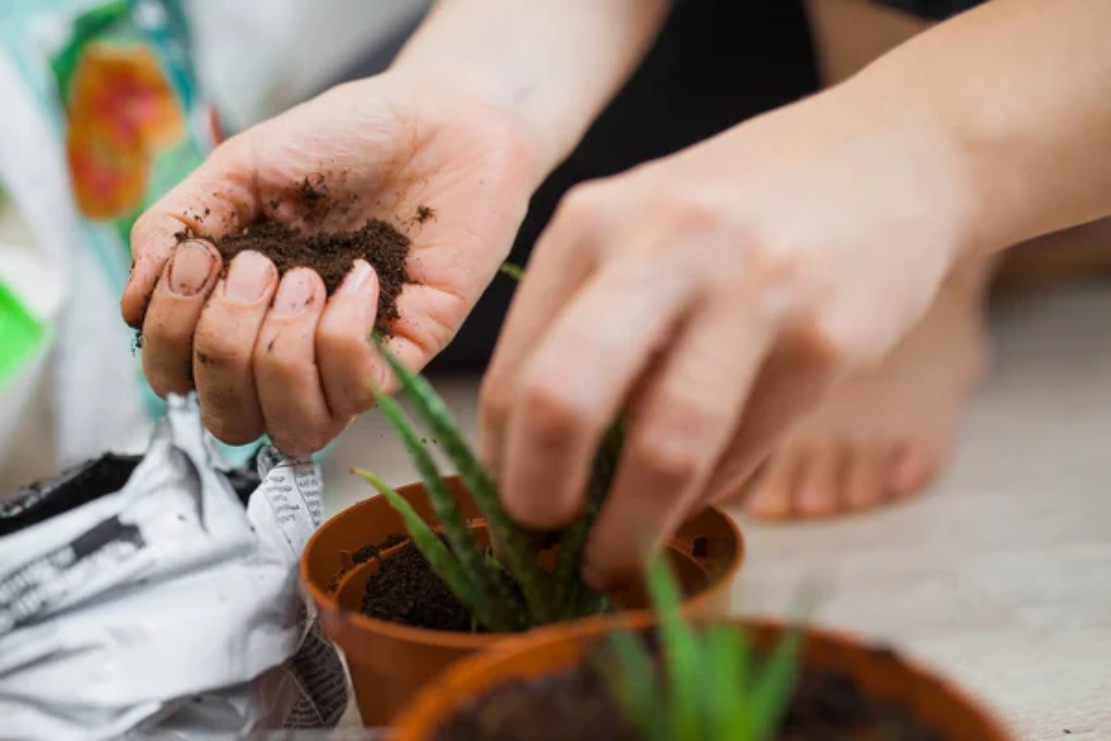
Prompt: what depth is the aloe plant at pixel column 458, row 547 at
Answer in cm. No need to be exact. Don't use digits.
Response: forty-three centimetres

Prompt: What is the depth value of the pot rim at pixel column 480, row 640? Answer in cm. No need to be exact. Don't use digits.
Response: forty-one centimetres

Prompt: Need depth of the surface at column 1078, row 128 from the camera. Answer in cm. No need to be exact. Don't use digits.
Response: forty-eight centimetres

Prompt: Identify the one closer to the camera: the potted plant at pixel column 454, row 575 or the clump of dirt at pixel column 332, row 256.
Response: the potted plant

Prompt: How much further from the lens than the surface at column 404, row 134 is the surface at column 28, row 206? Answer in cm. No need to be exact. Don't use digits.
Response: thirteen centimetres

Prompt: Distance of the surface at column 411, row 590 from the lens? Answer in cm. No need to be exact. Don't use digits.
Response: forty-eight centimetres

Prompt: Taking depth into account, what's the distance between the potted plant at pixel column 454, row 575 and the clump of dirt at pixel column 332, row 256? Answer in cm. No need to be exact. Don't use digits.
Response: sixteen centimetres

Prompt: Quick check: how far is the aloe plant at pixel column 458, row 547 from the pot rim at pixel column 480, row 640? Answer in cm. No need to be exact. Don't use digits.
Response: three centimetres

